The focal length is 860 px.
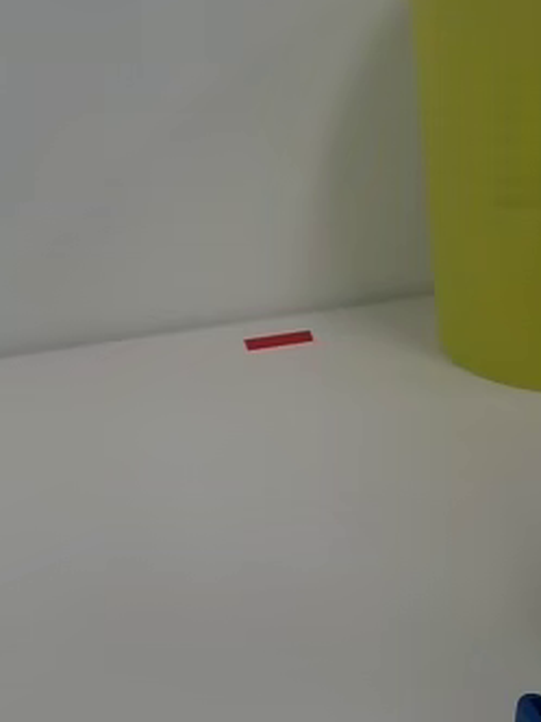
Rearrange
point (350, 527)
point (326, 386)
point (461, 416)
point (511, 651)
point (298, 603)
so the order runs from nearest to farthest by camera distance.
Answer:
1. point (511, 651)
2. point (298, 603)
3. point (350, 527)
4. point (461, 416)
5. point (326, 386)

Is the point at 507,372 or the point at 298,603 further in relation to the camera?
the point at 507,372

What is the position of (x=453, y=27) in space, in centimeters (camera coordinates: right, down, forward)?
(8.6, -15.7, 44.0)

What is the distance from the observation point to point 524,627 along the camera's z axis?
0.330 metres

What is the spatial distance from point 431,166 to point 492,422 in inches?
5.84

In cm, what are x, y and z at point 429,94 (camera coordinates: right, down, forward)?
(8.2, -13.8, 48.0)

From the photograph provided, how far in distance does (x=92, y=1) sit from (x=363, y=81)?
6.83 inches

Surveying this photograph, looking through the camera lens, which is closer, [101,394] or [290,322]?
[101,394]

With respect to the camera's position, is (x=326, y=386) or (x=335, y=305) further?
(x=335, y=305)

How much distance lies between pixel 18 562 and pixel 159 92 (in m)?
0.314

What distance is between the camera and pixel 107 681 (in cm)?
32.1

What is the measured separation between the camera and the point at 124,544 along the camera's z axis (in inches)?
15.95

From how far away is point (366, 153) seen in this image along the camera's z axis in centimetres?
59.3

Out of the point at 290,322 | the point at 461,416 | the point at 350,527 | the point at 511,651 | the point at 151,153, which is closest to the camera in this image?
the point at 511,651

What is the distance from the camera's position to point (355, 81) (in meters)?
0.572

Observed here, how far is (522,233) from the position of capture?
1.516ft

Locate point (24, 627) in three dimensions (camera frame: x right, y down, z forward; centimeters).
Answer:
(-10.8, 11.6, 35.6)

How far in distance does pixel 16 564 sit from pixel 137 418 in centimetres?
14.3

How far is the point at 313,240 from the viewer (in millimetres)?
615

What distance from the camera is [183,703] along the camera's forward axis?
0.307 meters

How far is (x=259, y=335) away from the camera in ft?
2.012

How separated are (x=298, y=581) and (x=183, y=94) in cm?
33.5

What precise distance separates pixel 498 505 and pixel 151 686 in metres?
0.186
